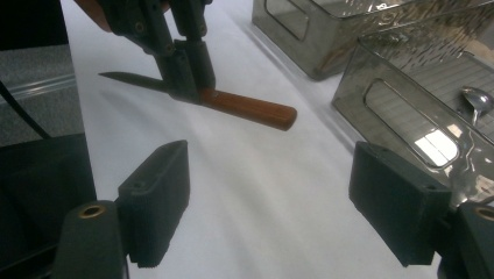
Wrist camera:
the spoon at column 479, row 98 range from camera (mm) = 290
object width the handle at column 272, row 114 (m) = 0.015
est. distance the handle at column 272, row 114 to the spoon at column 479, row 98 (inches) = 11.2
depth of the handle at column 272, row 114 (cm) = 16.4
